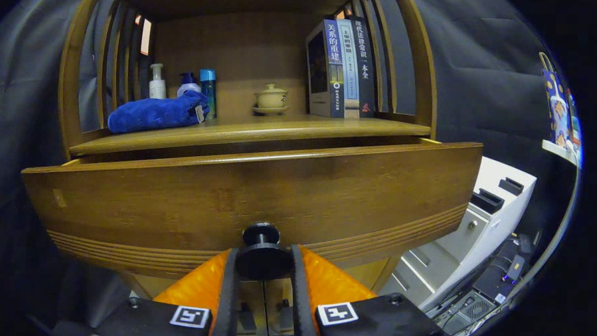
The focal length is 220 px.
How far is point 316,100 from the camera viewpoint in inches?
21.28

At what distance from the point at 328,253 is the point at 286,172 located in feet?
0.293

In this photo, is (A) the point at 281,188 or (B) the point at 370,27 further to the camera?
(B) the point at 370,27

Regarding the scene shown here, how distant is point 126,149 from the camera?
0.676ft

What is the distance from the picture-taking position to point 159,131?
0.302 m

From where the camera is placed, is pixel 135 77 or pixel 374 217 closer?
pixel 374 217

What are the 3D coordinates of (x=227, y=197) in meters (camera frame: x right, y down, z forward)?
(-0.047, 0.023, 0.138)

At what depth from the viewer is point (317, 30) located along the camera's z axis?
45.2 centimetres

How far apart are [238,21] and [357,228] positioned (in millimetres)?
730

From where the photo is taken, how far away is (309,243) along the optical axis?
0.166 metres

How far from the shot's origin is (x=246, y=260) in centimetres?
12.1

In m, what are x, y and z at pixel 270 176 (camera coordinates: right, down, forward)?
(-0.018, 0.006, 0.140)

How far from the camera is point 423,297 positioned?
477 millimetres

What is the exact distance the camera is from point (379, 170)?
16.1 centimetres

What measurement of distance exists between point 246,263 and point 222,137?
0.542 feet

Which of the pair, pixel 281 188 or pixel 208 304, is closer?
pixel 208 304

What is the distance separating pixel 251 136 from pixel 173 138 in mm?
93
